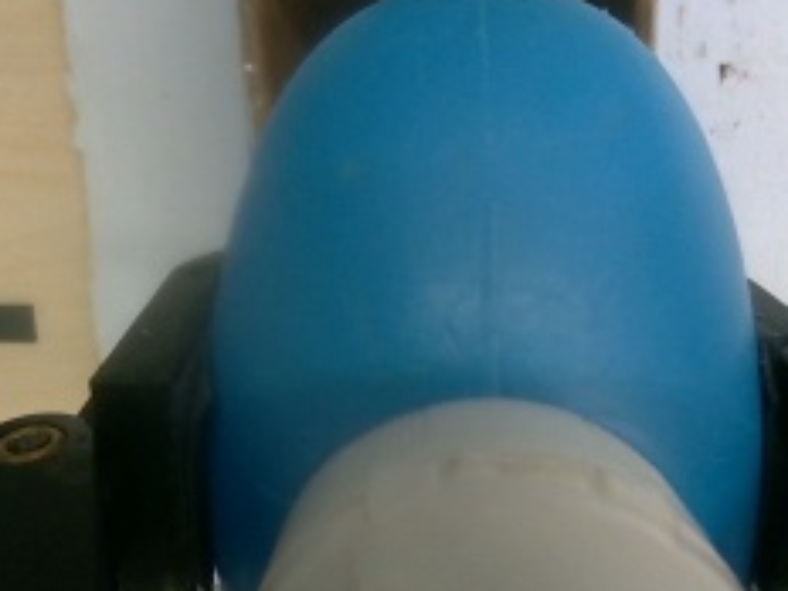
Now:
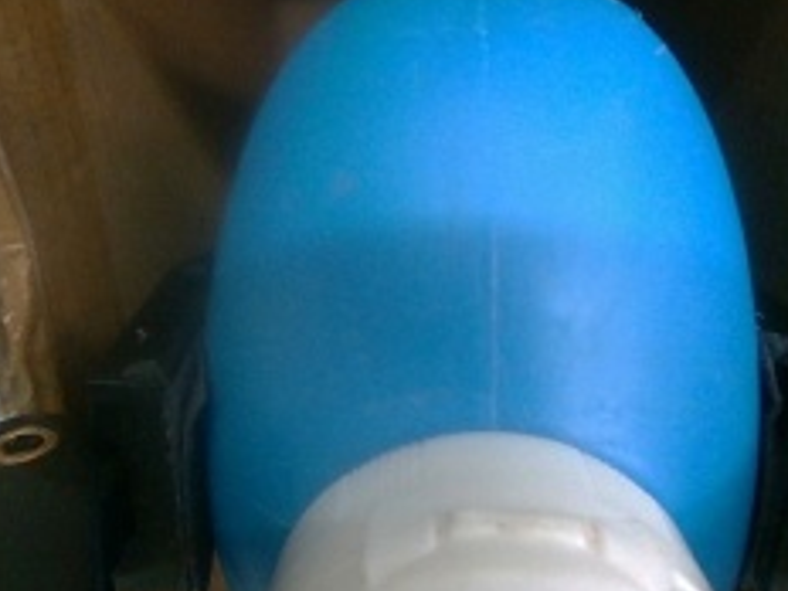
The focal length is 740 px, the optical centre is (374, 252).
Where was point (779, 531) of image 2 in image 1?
on the gripper
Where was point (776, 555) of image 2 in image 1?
on the gripper
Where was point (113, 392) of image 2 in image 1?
on the gripper
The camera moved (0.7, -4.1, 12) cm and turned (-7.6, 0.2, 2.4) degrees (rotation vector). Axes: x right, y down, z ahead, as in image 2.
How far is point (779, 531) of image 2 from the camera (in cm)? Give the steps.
In image 1: it moves with the camera, so can't triangulate
Depth ≈ 7.7 cm
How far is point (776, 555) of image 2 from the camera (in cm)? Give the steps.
In image 1: it moves with the camera, so can't triangulate
Depth ≈ 7.8 cm
